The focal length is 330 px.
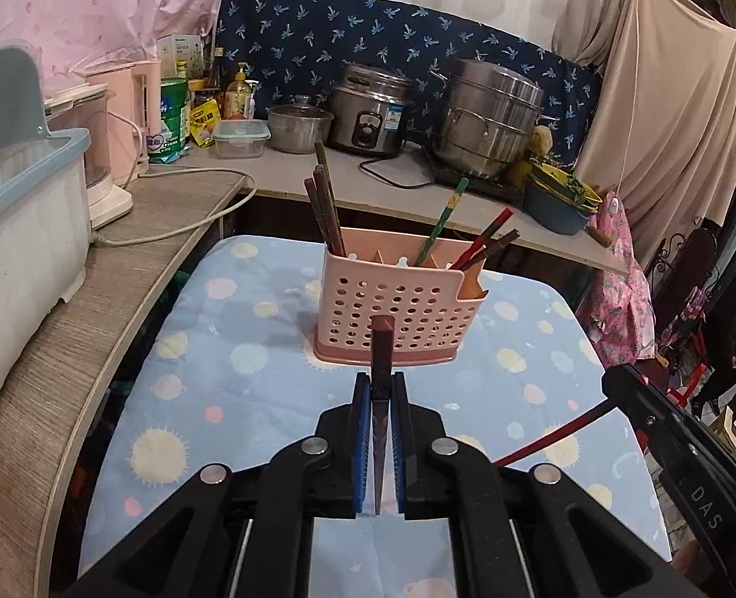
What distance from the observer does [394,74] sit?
782mm

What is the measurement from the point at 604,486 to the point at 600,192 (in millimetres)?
1184

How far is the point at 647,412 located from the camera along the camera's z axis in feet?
0.356

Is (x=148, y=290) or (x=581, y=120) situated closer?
(x=148, y=290)

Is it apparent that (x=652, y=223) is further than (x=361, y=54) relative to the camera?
Yes

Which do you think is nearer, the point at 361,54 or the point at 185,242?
the point at 185,242

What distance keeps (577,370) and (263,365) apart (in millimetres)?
466

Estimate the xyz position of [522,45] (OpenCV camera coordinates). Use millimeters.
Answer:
(548, -916, 835)

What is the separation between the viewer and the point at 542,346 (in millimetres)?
479

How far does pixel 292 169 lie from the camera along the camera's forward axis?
74.0cm

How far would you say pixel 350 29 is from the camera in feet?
2.774

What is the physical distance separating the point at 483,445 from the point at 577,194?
70.7 cm

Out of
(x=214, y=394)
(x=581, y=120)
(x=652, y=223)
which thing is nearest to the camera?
(x=214, y=394)

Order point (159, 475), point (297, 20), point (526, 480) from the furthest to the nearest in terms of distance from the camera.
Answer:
point (297, 20), point (159, 475), point (526, 480)

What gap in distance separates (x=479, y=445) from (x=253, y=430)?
0.246 metres

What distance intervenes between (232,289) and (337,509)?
0.432 metres

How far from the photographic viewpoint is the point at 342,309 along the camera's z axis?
34.4cm

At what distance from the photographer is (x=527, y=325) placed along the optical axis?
1.686 feet

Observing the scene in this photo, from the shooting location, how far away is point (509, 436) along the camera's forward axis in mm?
347

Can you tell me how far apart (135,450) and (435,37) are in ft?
4.237

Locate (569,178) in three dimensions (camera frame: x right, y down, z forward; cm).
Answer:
(55.8, -33.7, 75.4)

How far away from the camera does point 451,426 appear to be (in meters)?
0.348

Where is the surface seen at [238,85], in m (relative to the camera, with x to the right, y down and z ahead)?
(-0.415, -0.665, 0.826)
